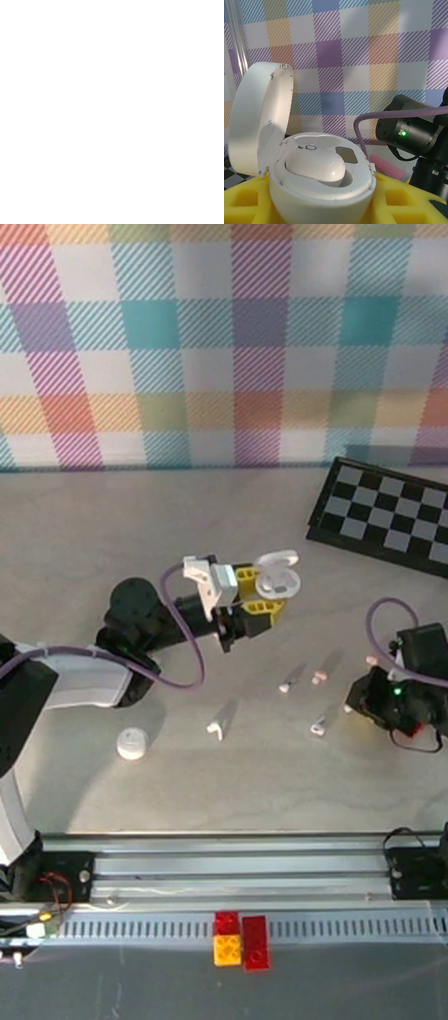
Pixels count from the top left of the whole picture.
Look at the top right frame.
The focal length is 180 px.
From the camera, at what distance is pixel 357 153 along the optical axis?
8.2 cm

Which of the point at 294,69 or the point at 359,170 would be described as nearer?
the point at 359,170

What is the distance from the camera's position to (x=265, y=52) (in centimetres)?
66.5

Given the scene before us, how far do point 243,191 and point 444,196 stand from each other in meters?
0.257

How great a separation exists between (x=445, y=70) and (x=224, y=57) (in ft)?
2.378

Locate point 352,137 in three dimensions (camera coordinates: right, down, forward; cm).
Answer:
(6.0, 9.7, 70.6)

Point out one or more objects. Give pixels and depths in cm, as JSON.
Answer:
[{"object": "white charging case", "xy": [323, 191], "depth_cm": 5.1}]

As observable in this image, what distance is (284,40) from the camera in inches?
25.19

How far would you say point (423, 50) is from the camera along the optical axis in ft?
1.885

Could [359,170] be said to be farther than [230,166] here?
No

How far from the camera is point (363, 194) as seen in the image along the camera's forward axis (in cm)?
5.6

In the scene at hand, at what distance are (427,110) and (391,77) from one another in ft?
1.394

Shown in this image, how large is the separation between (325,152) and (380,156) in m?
0.508

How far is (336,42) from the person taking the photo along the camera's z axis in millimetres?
611

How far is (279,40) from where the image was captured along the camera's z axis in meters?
0.642

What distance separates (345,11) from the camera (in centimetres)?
57.8

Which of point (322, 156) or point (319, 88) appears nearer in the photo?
point (322, 156)

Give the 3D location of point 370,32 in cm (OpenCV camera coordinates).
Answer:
(10.8, -24.9, 58.5)
